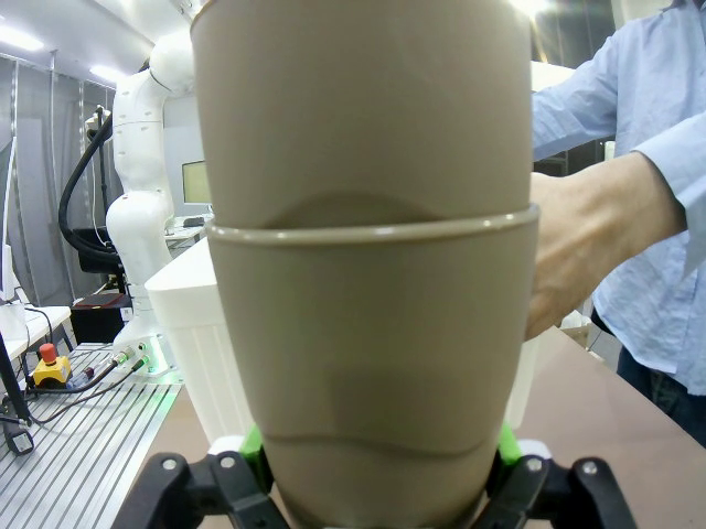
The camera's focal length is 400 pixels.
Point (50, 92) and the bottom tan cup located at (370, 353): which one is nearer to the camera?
The bottom tan cup located at (370, 353) is nearer the lens.

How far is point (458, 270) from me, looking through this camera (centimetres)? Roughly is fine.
Somewhere near 7 centimeters.

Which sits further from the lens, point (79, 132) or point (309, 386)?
Point (79, 132), I'd say.

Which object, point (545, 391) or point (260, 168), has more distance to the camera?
The farther one is point (545, 391).

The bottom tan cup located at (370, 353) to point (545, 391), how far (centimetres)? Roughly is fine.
Around 47 centimeters, point to point.

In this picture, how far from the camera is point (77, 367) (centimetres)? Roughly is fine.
Close to 79 centimeters.

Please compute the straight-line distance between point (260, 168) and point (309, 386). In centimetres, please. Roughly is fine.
My estimate is 4 centimeters.

